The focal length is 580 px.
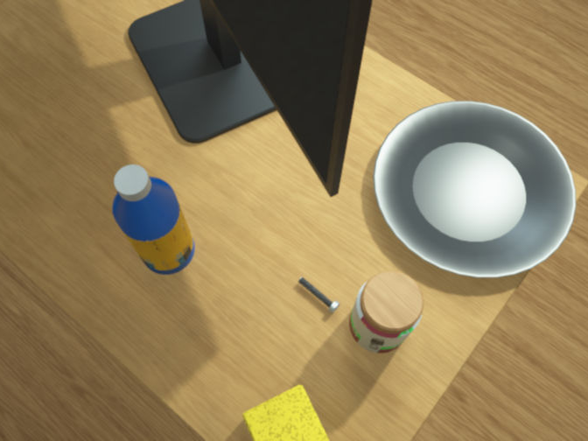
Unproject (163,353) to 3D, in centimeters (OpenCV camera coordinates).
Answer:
(-13.9, 14.2, 60.8)

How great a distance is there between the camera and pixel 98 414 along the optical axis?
137.6cm

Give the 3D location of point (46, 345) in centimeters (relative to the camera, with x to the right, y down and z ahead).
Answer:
(-62.8, 31.7, 144.1)

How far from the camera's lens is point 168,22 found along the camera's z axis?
2.556 feet

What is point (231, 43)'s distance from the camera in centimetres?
71.0

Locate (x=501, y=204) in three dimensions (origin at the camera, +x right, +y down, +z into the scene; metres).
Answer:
(0.240, -0.019, 0.679)

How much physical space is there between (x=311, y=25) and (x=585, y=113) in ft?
5.279

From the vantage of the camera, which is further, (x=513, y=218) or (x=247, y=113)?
(x=247, y=113)

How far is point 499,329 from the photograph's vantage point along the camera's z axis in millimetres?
1472

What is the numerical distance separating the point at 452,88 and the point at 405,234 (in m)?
1.247

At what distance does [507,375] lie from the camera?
4.678 feet

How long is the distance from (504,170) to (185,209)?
0.381 meters

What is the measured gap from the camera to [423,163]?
2.297ft

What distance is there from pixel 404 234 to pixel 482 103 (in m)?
0.202

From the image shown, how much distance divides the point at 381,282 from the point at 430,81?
1369 millimetres

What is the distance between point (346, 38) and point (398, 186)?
0.359 meters

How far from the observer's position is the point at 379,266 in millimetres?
651

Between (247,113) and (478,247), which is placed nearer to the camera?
(478,247)

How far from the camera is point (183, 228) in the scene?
1.926 ft

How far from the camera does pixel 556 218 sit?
2.161 ft
